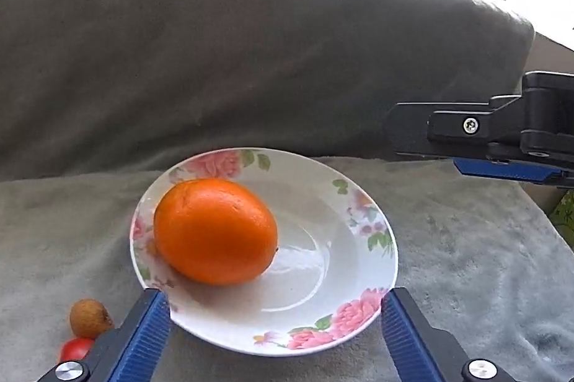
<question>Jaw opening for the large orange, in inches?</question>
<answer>2.8 inches</answer>
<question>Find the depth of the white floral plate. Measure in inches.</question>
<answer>9.0 inches</answer>
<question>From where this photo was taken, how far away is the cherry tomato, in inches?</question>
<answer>6.6 inches</answer>
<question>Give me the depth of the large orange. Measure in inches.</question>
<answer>8.1 inches</answer>
